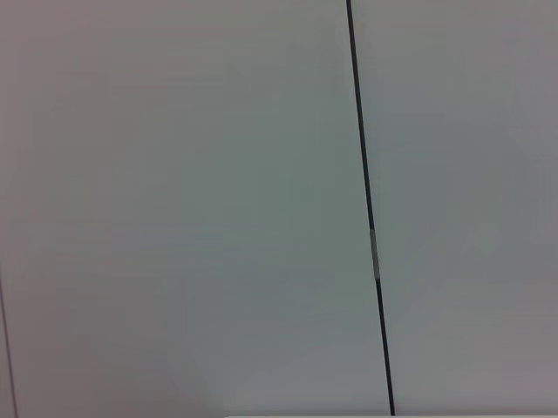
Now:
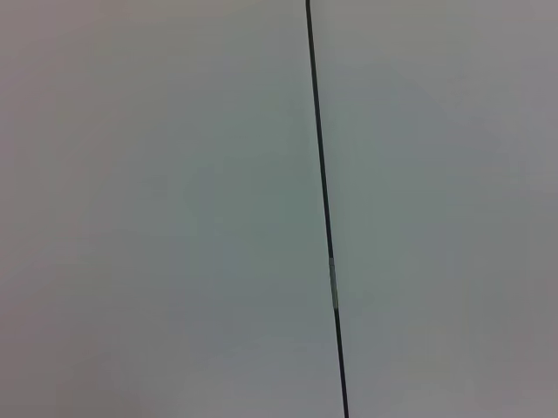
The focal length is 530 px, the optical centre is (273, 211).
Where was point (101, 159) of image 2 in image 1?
[147, 139]
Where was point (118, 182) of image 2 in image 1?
[163, 161]
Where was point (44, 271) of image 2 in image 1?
[95, 247]
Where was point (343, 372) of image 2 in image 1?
[384, 341]
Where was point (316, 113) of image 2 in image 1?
[356, 88]
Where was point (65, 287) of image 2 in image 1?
[116, 262]
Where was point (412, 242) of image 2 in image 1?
[453, 213]
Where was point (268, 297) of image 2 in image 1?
[310, 269]
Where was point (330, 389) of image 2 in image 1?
[373, 358]
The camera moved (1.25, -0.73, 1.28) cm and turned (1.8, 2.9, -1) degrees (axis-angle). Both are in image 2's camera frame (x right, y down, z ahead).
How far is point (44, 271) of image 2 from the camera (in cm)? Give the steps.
Same point in image 1: (95, 247)
Lens distortion: small
With the camera's turn undone = (95, 247) rotated by (-1.8, -2.9, 1) degrees = (63, 261)
Shift in x = 63 - 44 = 19 px
Pixels from centre = 63 - 273 = -210 px
Depth = (focal length * move right - pixels from centre * move ahead) / shift = (530 * 1.25 - (-210) * 1.28) / 19 = (662.5 - (-268.8)) / 19 = 931.3 / 19 = 49.0 cm
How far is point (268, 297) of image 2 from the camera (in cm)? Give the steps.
Same point in image 1: (310, 269)
Lens distortion: small
With the camera's turn undone = (310, 269) rotated by (-1.8, -2.9, 1) degrees = (282, 286)
Shift in x = 282 - 268 = 14 px
Pixels from centre = 282 - 273 = 9 px
Depth = (focal length * move right - pixels from centre * move ahead) / shift = (530 * 1.25 - 9 * 1.28) / 14 = (662.5 - 11.52) / 14 = 650.98 / 14 = 46.5 cm
